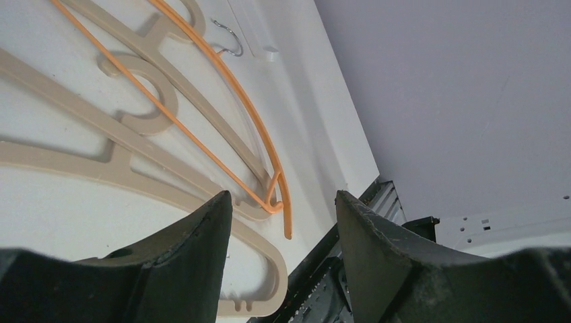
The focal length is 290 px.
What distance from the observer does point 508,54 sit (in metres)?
0.58

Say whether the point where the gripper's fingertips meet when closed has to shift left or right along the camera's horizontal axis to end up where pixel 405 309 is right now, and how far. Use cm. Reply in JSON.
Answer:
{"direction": "right", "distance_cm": 2.8}

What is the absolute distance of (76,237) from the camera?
20.7 centimetres

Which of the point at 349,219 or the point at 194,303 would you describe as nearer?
the point at 194,303

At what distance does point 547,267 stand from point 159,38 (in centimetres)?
35.3

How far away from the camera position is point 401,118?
715 millimetres

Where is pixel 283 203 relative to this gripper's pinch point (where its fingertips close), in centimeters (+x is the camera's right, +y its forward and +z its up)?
(-0.3, 22.1, -3.4)

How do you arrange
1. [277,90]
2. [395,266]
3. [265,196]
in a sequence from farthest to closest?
[277,90], [265,196], [395,266]

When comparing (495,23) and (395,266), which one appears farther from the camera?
(495,23)

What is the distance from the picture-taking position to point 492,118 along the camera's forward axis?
619 mm

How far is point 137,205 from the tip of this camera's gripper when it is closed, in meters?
0.16

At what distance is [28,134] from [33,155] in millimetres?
17

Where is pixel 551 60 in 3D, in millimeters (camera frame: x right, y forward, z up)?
(504, 548, 196)

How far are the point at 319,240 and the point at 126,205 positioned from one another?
290 millimetres

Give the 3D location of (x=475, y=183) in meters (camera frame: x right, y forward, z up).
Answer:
(0.441, 0.670, -0.048)

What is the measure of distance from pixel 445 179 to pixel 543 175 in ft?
0.60

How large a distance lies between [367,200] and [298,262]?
30.1 centimetres

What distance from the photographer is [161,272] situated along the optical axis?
2.53 inches

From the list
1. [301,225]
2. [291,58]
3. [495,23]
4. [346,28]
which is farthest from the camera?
[346,28]

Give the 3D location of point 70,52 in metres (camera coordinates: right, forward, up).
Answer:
(-0.179, 0.237, 0.091)

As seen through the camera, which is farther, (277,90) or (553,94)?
(553,94)

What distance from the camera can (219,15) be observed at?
1.315 ft

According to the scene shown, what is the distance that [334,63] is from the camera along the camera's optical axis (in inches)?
27.17

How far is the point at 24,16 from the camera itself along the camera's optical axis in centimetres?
21.9

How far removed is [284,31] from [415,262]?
54.5 cm

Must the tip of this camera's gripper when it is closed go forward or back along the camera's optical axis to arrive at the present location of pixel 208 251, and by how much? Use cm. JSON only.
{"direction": "back", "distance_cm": 4.8}

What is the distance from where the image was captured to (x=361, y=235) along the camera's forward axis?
97 millimetres
